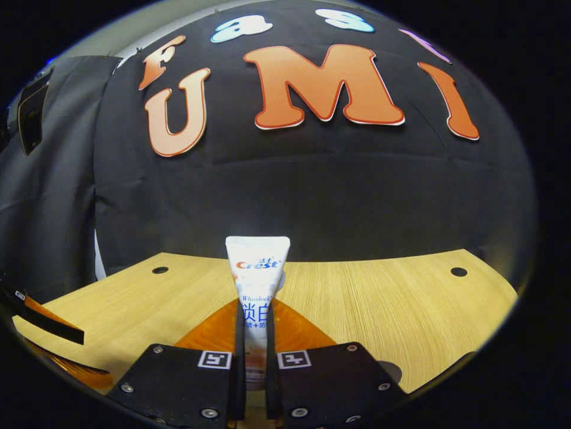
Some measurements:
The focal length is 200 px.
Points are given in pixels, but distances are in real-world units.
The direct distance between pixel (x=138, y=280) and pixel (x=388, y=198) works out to 75 centimetres.
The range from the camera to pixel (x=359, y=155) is 41 centimetres.
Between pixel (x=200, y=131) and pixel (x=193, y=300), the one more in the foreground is pixel (x=193, y=300).
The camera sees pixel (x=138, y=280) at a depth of 41 centimetres.
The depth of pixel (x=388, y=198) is 43 centimetres.
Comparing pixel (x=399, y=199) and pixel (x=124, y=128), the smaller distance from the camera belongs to pixel (x=399, y=199).
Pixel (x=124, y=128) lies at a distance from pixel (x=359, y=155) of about 88 centimetres.
